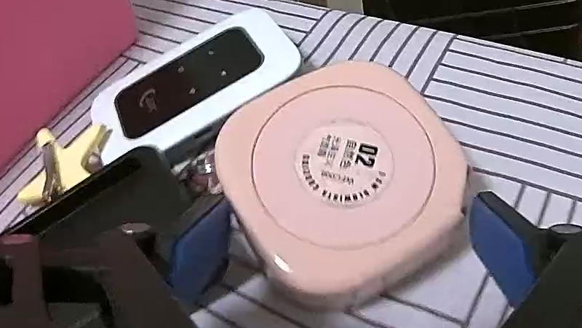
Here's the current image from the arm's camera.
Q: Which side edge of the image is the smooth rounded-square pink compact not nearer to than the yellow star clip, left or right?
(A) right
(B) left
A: B
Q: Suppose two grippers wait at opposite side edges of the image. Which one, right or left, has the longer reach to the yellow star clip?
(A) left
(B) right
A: B
